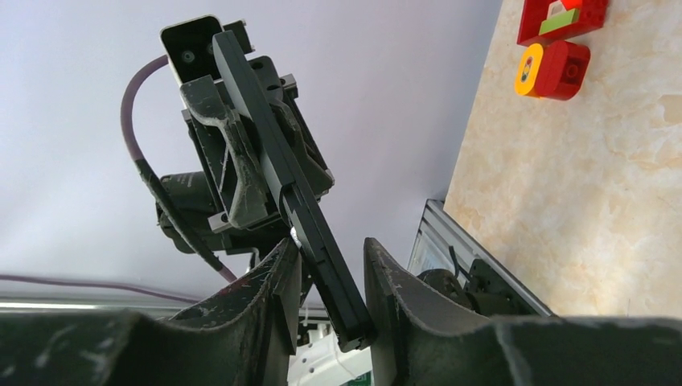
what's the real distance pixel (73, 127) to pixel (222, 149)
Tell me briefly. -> The distance separating pixel (73, 127) and pixel (222, 149) is roughly 0.533 m.
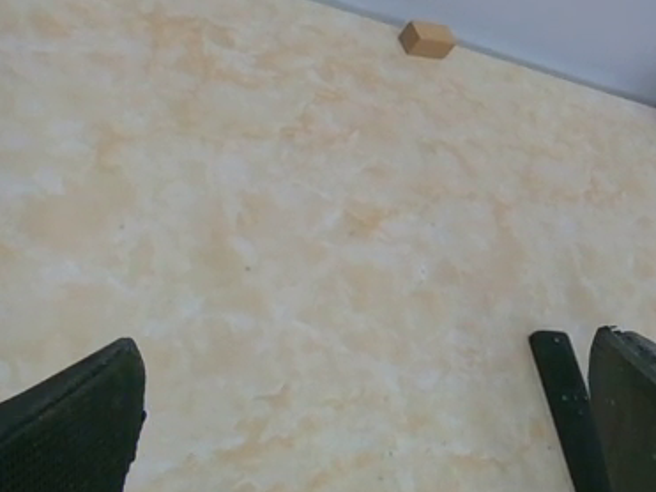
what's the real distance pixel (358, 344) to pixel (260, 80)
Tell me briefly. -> The distance separating pixel (358, 344) and pixel (260, 80) is roughly 0.239 m.
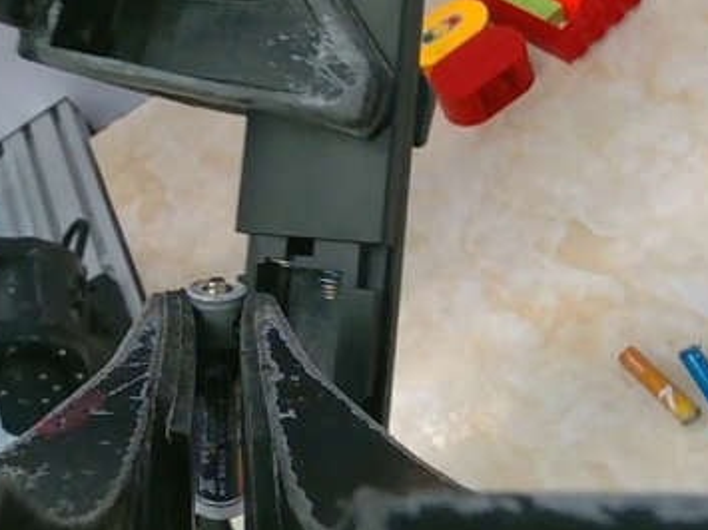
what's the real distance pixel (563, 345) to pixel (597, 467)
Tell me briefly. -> The distance separating pixel (563, 345) and pixel (597, 467) is roughly 0.064 m.
